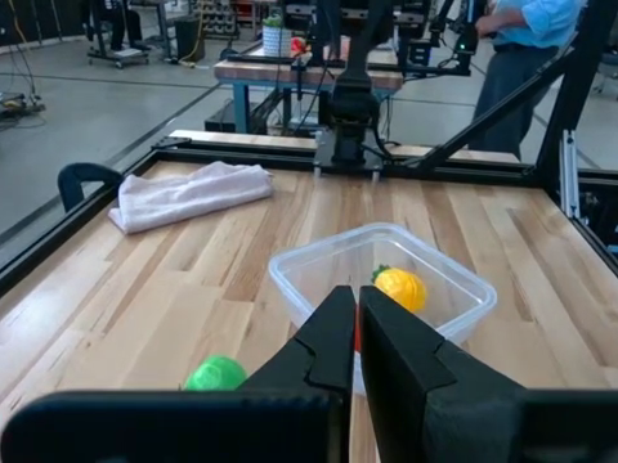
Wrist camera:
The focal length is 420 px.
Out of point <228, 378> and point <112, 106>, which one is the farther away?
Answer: point <112, 106>
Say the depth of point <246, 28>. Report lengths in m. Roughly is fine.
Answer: 5.6
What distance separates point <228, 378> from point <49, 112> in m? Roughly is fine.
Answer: 4.5
